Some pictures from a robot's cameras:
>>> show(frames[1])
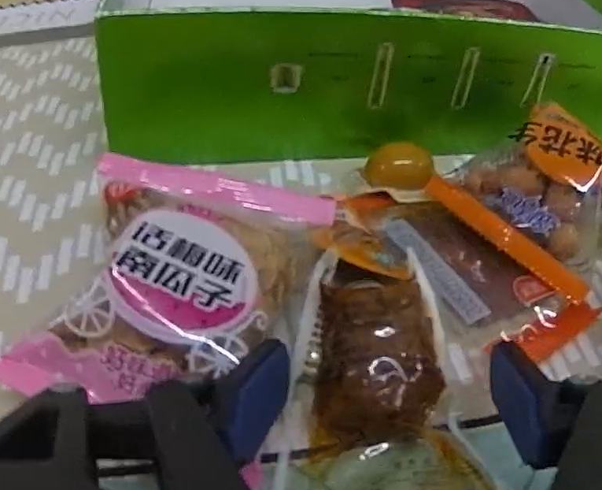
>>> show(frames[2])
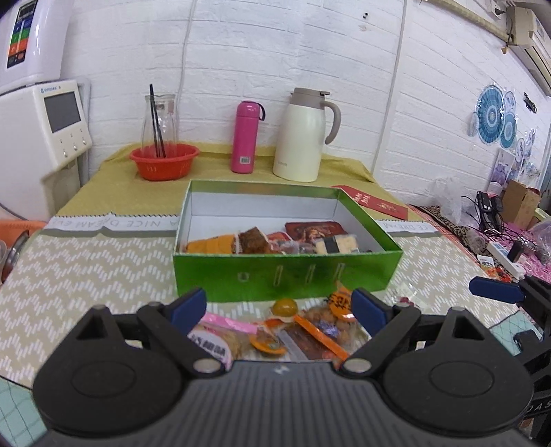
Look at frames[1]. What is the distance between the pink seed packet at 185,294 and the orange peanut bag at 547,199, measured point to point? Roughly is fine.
It comes to 5 inches.
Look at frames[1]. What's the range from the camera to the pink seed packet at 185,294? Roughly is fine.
It's roughly 6 inches from the lens.
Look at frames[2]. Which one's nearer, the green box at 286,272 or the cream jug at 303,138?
It's the green box.
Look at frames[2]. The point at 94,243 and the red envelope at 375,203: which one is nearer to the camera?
That's the point at 94,243.
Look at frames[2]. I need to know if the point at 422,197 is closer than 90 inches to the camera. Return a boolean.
true
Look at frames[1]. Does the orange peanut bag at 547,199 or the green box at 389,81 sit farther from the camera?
The green box lies farther out.
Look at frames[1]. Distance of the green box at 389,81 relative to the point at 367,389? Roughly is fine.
approx 5 inches
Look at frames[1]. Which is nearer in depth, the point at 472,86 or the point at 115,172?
Closer: the point at 115,172
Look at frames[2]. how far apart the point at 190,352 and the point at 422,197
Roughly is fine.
Roughly 45 inches.
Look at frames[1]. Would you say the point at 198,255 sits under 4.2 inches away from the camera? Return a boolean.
false
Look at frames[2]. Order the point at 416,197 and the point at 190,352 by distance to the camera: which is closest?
The point at 190,352, I think.
